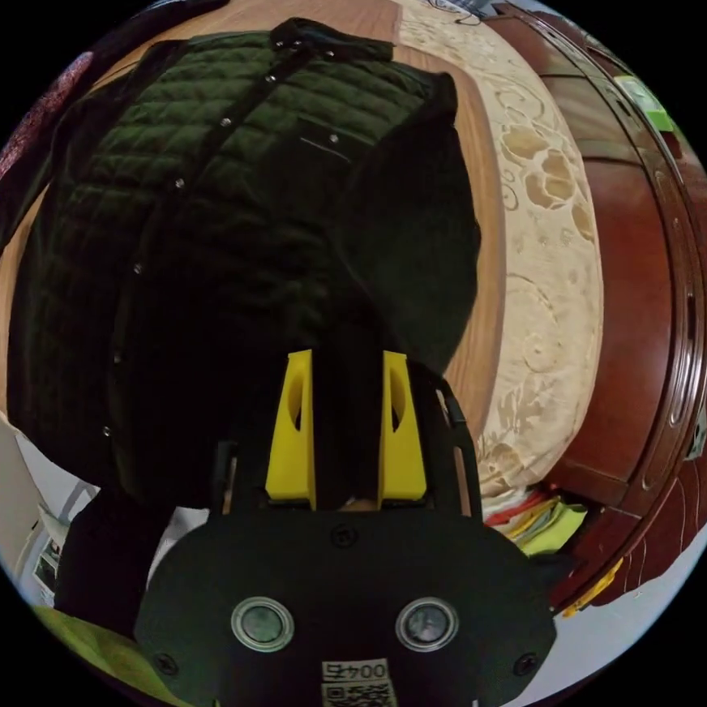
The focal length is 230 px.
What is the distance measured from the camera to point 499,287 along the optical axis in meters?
0.249

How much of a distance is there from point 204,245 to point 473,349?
0.298 metres

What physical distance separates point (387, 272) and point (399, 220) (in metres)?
0.051

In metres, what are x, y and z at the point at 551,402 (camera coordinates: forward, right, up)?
(0.248, 0.290, -0.068)

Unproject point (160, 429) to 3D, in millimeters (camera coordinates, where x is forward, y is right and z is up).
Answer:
(160, -185, -70)

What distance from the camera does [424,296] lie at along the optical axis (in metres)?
0.196

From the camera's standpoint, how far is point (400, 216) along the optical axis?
0.602ft

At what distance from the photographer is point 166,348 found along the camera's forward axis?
15.6 cm

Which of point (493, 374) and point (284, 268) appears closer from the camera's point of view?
point (284, 268)

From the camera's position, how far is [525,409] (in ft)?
0.865

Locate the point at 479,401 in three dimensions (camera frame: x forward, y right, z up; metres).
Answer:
(0.264, 0.165, -0.061)

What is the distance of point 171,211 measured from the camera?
13.8 cm

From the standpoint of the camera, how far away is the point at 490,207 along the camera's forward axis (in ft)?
0.759

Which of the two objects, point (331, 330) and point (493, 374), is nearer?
point (331, 330)

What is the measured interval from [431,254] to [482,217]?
0.129 meters

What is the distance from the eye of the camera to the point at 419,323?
201 mm

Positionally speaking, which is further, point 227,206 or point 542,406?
point 542,406

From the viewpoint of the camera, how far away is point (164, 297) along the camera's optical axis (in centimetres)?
15.0

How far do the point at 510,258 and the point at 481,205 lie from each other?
7.9 centimetres

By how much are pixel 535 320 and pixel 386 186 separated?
0.830 ft

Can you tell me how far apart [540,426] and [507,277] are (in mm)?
220
